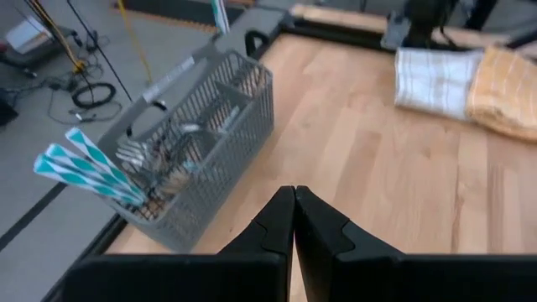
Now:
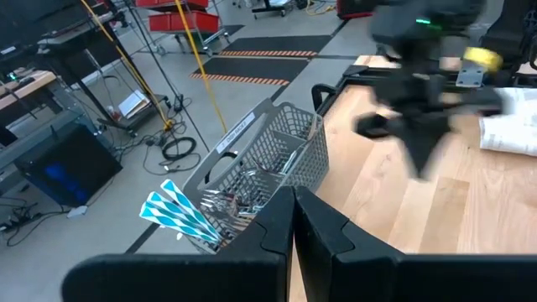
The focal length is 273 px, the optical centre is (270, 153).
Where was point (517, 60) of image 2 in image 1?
[429, 24]
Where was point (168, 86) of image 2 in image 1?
[76, 19]
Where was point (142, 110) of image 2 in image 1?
[42, 45]
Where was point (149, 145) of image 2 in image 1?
[54, 89]
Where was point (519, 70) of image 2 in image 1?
[432, 37]
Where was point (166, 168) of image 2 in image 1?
[78, 117]
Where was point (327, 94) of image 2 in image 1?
[261, 42]
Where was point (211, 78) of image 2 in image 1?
[131, 14]
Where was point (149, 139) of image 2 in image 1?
[54, 82]
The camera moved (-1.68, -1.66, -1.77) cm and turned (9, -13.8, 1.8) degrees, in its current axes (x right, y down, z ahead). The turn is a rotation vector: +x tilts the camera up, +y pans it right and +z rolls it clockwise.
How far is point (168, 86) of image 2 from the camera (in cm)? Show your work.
Same point in image 1: (76, 19)
Lens distortion: small
With the camera's turn undone = (76, 19) rotated by (-9, 13.8, -1.8) degrees = (167, 85)
Parallax in x = 167 - 168 = -1 px, too small to triangulate
Estimated depth ≈ 325.7 cm
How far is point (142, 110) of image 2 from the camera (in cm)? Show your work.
Same point in image 1: (42, 45)
Lens distortion: small
With the camera's turn undone = (42, 45) rotated by (-9, 13.8, -1.8) degrees = (141, 109)
Parallax in x = 141 - 142 = -1 px, too small to triangulate
Estimated depth ≈ 275.0 cm
